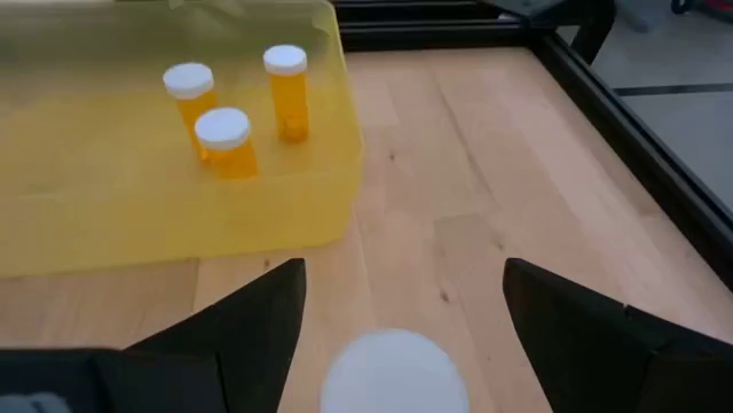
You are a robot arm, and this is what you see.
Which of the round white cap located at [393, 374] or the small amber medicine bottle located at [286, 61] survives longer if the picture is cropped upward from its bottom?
The small amber medicine bottle

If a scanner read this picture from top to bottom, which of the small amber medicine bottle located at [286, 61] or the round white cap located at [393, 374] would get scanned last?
The round white cap

